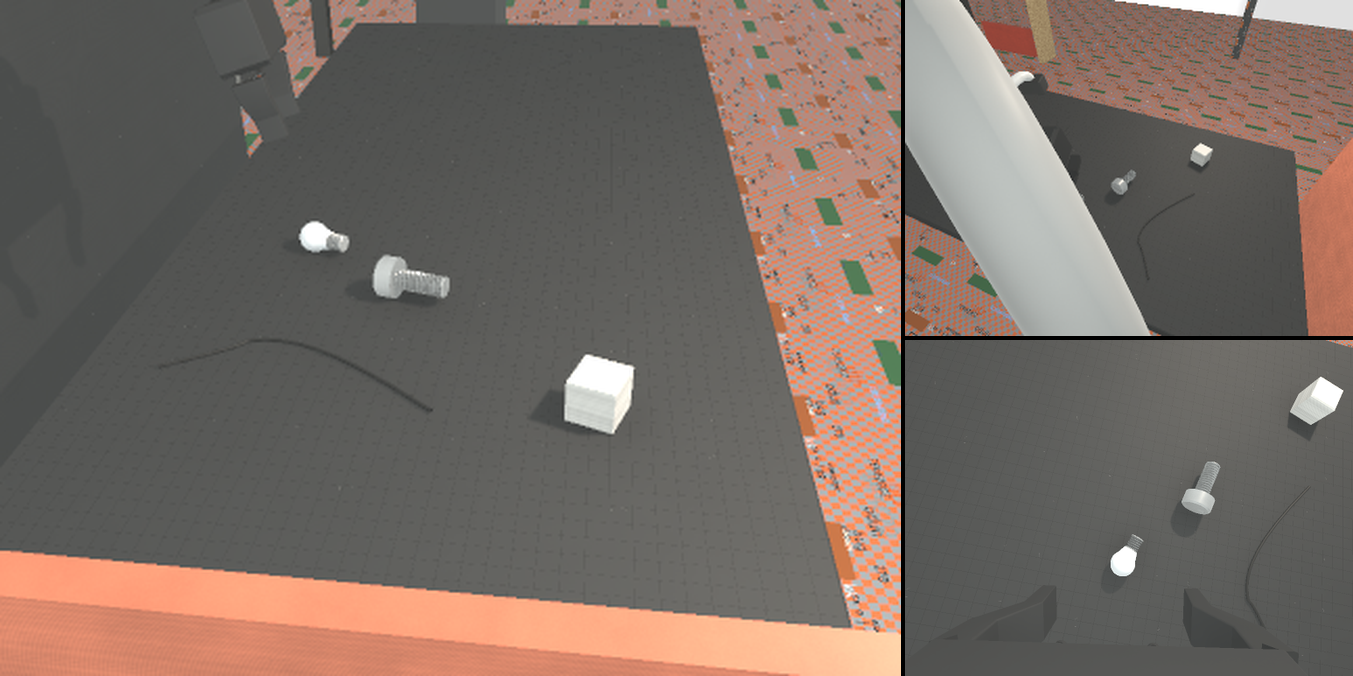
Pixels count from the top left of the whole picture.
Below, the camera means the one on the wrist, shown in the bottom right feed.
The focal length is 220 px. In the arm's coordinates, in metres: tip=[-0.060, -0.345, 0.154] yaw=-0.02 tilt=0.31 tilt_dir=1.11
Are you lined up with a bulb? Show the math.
Bulb: at (1125, 557)
Spot straight below the gripper: (1112, 577)
Offset right in the picture ≈ 0.013 m
Offset up in the picture ≈ 0.026 m
Picture right, in the arm's axes = (cos(yaw), sin(yaw)) = (cos(-0.02), sin(-0.02)) = (1.000, -0.020)
Picture up, in the arm's axes = (-sin(yaw), cos(yaw)) = (0.020, 1.000)
Move = offset right * picture right + offset up * picture up = 0.013 * (1.000, -0.020) + 0.026 * (0.020, 1.000) = (0.014, 0.026) m
New position = tip + move = (-0.060, -0.345) + (0.014, 0.026) = (-0.046, -0.319) m
Distance to move = sqrt(0.014^2 + 0.026^2) = 0.030 m
Lined up (within 0.02 m)? 0.030 >= 0.02, so no
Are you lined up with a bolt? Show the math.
Bolt: at (1200, 496)
Spot straight below the gripper: (1112, 577)
Offset right in the picture ≈ 0.101 m
Offset up in the picture ≈ 0.100 m
Picture right, in the arm's axes = (cos(yaw), sin(yaw)) = (cos(-0.02), sin(-0.02)) = (1.000, -0.020)
Picture up, in the arm's axes = (-sin(yaw), cos(yaw)) = (0.020, 1.000)
Move = offset right * picture right + offset up * picture up = 0.101 * (1.000, -0.020) + 0.100 * (0.020, 1.000) = (0.103, 0.098) m
New position = tip + move = (-0.060, -0.345) + (0.103, 0.098) = (0.043, -0.247) m
Distance to move = sqrt(0.103^2 + 0.098^2) = 0.142 m
Lined up (within 0.02 m)? 0.142 >= 0.02, so no
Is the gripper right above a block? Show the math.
Block: at (1316, 401)
Spot straight below the gripper: (1112, 577)
Offset right in the picture ≈ 0.280 m
Offset up in the picture ≈ 0.247 m
Picture right, in the arm's axes = (cos(yaw), sin(yaw)) = (cos(-0.02), sin(-0.02)) = (1.000, -0.020)
Picture up, in the arm's axes = (-sin(yaw), cos(yaw)) = (0.020, 1.000)
Move = offset right * picture right + offset up * picture up = 0.280 * (1.000, -0.020) + 0.247 * (0.020, 1.000) = (0.285, 0.241) m
New position = tip + move = (-0.060, -0.345) + (0.285, 0.241) = (0.225, -0.104) m
Distance to move = sqrt(0.285^2 + 0.241^2) = 0.373 m
Lined up (within 0.02 m)? 0.373 >= 0.02, so no
